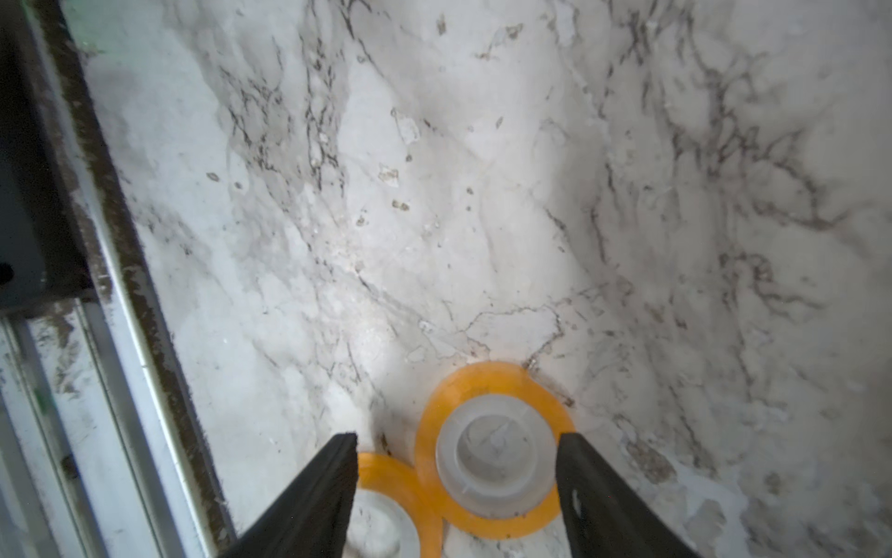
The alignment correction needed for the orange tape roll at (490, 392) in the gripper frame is 0.5 inches to the right and 0.5 inches up.
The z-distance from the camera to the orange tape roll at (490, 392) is 3.9 inches.
